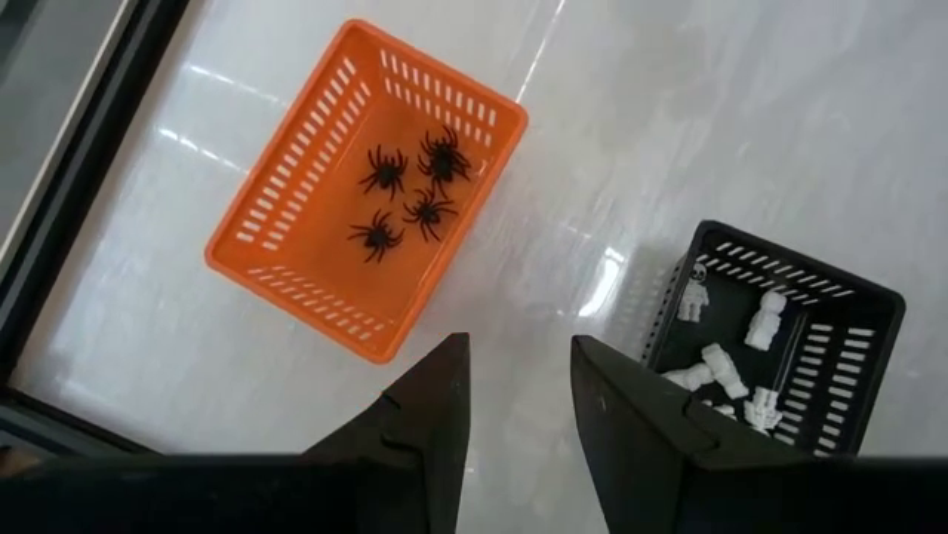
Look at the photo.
- Is the gripper more to the left than the orange tray at (283, 239) is?
Options: Yes | No
- No
- In this picture, the black tray at (874, 318) is left of the gripper or right?
Options: right | left
- right
- Along the gripper's forward direction, how far do the fingertips have left to the orange tray at (283, 239)?
Options: 7.2 inches | 4.4 inches
- 7.2 inches
- How far forward along the approach axis does the black tray at (874, 318) sit relative to the gripper's fingertips?
Options: 3.2 inches | 5.1 inches
- 5.1 inches
